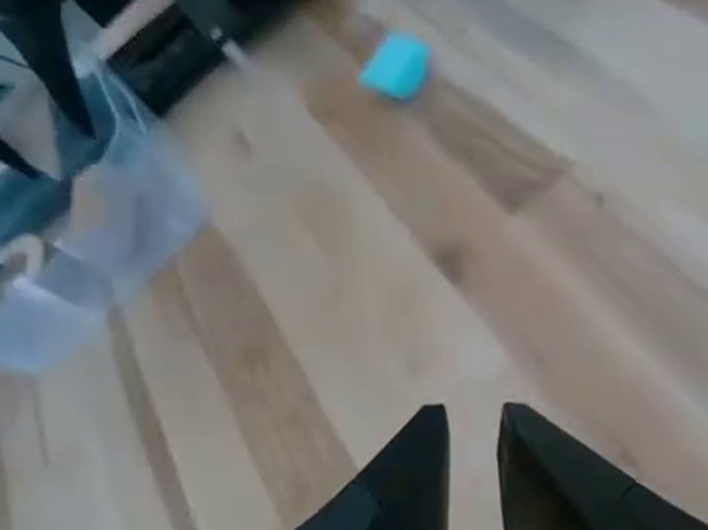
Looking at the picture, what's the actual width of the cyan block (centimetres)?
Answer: Somewhere near 3.5 centimetres.
